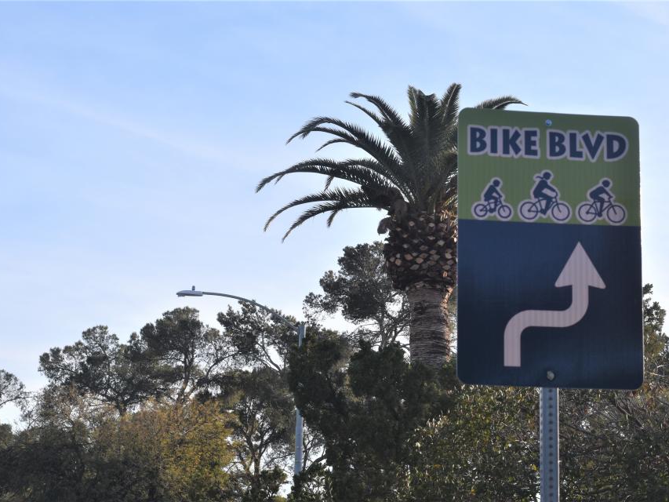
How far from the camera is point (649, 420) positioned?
413 inches

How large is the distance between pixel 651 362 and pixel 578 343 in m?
9.09

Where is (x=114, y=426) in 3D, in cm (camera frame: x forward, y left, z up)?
(3660, 815, -651)

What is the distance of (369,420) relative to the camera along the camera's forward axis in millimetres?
13566

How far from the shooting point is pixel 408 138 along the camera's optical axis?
2309 centimetres

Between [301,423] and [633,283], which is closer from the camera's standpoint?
[633,283]

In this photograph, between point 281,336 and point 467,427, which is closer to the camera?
point 467,427

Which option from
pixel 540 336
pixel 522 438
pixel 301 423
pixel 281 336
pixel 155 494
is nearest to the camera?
pixel 540 336

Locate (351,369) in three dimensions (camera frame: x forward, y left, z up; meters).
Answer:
(14.71, -0.26, -1.78)

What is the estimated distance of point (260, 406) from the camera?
5252 cm

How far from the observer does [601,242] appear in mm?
4961

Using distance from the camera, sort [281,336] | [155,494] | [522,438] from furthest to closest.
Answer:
1. [281,336]
2. [155,494]
3. [522,438]

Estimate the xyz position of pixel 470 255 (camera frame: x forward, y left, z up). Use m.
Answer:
(4.95, -0.68, -0.02)

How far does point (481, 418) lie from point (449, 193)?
11.9 metres

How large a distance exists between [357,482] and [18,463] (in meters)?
27.1

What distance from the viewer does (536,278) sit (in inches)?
194

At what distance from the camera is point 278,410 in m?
50.9

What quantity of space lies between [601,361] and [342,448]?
32.2 ft

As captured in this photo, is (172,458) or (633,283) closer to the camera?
(633,283)

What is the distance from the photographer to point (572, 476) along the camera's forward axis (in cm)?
1066

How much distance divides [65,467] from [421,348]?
1898 cm

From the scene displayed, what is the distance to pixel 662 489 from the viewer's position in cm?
932

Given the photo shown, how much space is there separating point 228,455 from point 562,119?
1354 inches
